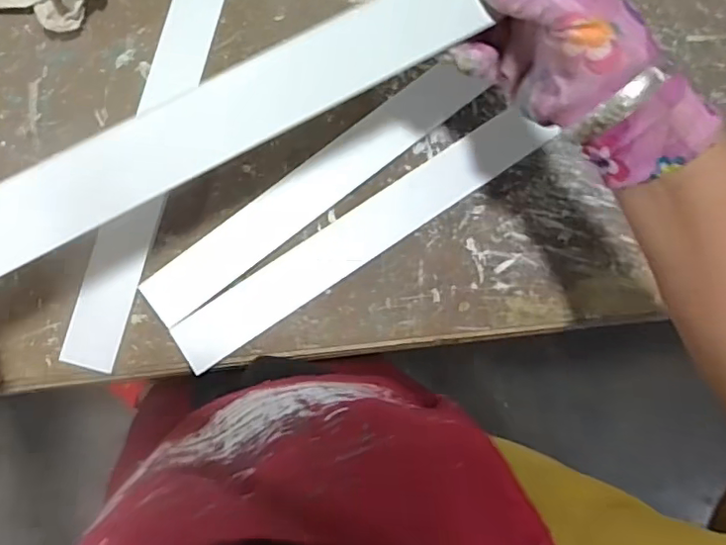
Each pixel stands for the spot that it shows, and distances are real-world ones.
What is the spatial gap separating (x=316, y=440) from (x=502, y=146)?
0.30m

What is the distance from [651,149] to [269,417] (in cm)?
24.5

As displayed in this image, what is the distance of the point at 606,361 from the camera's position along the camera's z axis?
4.394 ft

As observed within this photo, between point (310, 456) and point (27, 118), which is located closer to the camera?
point (310, 456)

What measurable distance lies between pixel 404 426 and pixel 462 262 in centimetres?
23.1

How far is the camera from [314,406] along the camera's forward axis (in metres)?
0.29

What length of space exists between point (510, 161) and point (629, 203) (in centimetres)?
13.9

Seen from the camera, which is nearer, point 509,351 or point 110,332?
point 110,332

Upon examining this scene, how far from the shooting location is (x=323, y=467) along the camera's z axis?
23.9 centimetres

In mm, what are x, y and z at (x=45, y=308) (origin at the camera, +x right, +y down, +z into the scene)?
(-246, 28, 396)

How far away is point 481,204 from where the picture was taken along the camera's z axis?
1.567 ft

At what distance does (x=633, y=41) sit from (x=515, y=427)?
3.929 ft

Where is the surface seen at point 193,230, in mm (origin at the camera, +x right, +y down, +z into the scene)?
(-135, -33, 421)

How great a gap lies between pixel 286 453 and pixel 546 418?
3.943ft

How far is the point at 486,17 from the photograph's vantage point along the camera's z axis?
320 mm

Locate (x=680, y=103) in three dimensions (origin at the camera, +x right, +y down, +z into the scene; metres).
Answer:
(0.157, -0.087, 0.309)

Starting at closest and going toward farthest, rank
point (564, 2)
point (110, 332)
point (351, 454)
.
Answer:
point (351, 454)
point (564, 2)
point (110, 332)

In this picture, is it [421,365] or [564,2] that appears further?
[421,365]

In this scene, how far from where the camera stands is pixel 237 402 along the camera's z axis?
32.3cm

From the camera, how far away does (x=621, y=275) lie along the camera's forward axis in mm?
494

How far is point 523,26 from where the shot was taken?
335 mm

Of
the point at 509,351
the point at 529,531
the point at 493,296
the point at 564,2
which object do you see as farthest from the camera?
the point at 509,351

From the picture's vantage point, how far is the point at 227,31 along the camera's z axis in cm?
42.8
